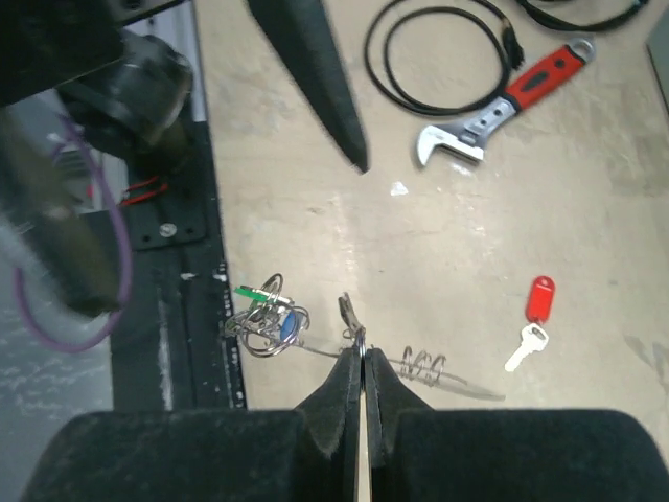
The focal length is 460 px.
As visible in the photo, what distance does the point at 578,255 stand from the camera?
44.3cm

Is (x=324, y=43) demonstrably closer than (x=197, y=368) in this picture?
Yes

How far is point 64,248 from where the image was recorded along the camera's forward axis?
0.103m

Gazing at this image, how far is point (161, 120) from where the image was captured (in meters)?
0.366

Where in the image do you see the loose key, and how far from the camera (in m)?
(537, 302), 0.426 m

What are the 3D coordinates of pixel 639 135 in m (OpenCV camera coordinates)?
(0.339, -0.129, 0.478)

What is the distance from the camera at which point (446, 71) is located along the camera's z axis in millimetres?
505

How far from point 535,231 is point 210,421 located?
471 mm

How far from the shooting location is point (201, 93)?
504 mm

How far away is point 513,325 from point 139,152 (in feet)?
1.204

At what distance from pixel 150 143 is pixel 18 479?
0.371 m

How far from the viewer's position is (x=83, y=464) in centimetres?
3.2

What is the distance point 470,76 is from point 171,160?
0.332 m

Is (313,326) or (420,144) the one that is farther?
(420,144)

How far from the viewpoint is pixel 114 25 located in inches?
5.50

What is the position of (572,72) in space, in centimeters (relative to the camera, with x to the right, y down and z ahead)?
(26.6, -20.0, 48.7)

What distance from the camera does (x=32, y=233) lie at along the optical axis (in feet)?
0.325

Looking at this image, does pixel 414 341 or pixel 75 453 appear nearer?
pixel 75 453
